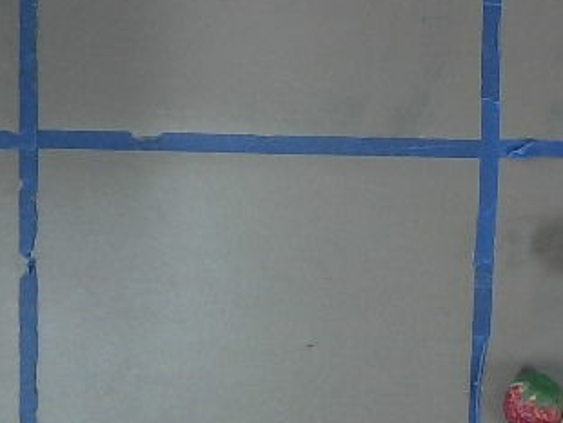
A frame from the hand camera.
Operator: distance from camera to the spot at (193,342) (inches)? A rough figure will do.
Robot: about 19 inches
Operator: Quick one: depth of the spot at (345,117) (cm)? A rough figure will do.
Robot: about 44 centimetres
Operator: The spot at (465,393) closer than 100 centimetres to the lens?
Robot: yes
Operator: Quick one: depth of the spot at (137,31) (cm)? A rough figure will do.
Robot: about 45 centimetres
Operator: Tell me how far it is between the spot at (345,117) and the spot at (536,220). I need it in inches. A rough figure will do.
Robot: about 5 inches
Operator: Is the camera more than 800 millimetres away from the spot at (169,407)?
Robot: no
